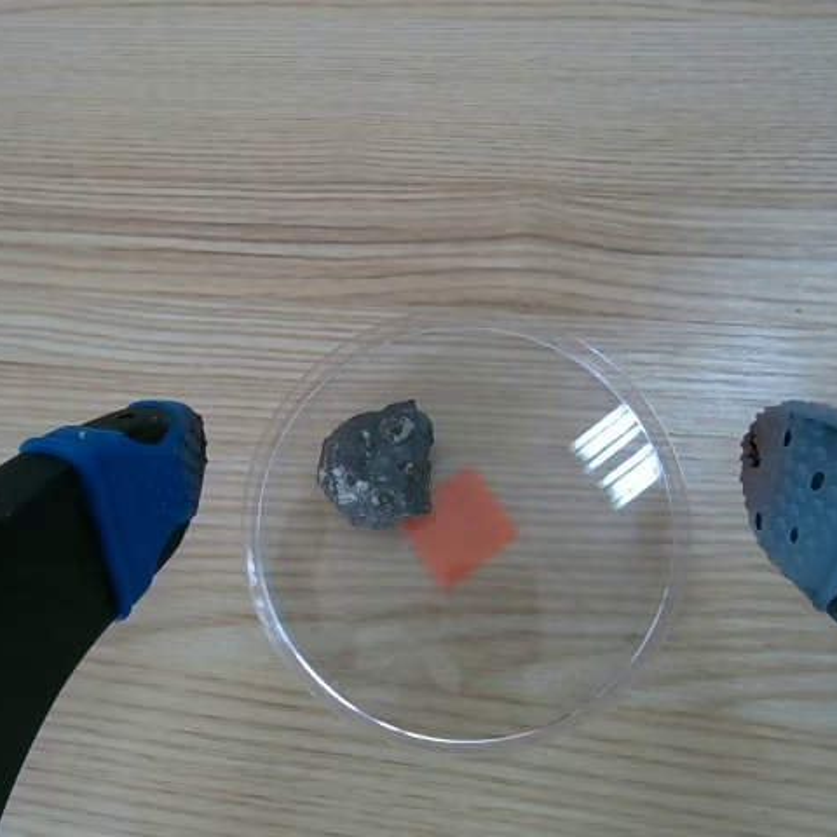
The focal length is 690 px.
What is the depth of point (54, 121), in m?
0.20
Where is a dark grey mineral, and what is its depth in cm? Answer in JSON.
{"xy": [375, 462], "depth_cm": 15.5}
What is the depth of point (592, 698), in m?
0.14
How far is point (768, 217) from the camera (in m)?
0.17
